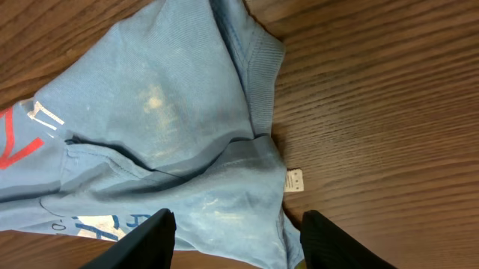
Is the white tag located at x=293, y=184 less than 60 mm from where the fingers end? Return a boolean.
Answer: False
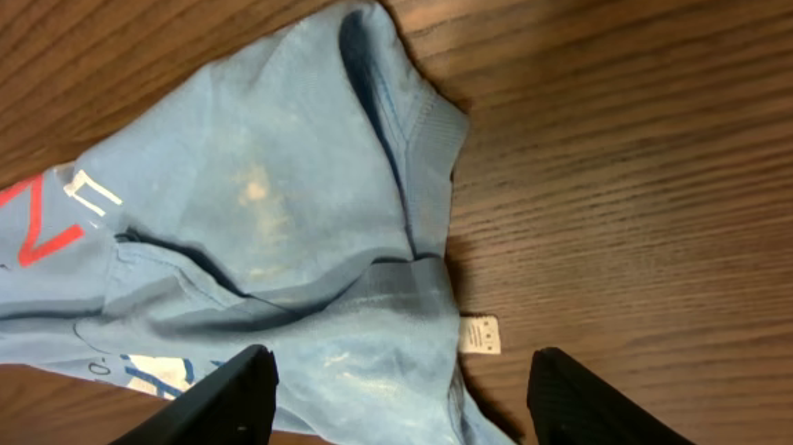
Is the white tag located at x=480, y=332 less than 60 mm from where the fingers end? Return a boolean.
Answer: False
